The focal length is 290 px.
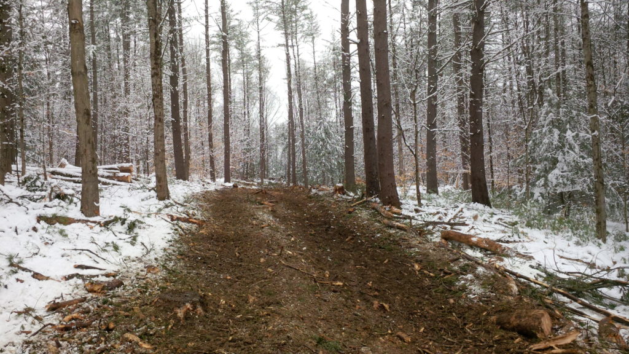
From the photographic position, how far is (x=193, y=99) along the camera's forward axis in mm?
30328

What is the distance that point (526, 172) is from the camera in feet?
43.9

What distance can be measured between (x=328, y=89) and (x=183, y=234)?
95.2 feet

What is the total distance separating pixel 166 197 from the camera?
28.8ft

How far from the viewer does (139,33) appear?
13.7 metres

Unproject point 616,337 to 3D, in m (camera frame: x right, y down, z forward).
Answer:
(3.02, 1.60, 2.93)

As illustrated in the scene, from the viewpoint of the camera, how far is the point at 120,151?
1964 centimetres

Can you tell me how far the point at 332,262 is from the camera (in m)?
5.50

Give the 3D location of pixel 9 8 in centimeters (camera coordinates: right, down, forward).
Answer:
(-927, -511, 891)

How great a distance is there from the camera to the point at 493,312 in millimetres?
3580

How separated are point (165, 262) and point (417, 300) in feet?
13.1

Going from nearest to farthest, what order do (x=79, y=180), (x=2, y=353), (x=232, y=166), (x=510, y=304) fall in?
(x=2, y=353) < (x=510, y=304) < (x=79, y=180) < (x=232, y=166)

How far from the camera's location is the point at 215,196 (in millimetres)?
11977

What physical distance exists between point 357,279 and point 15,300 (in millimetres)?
4205

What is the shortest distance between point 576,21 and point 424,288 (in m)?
20.5

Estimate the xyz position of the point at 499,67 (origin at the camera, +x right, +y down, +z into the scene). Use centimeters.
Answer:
(1094, -648, 1733)

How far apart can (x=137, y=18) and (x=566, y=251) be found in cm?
2298

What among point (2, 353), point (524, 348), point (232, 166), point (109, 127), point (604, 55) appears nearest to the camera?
point (2, 353)

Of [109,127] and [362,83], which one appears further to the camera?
[109,127]

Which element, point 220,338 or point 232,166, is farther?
point 232,166

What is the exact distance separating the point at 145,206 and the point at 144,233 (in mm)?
2269

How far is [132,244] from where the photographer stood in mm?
5055

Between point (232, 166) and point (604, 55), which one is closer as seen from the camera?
point (604, 55)
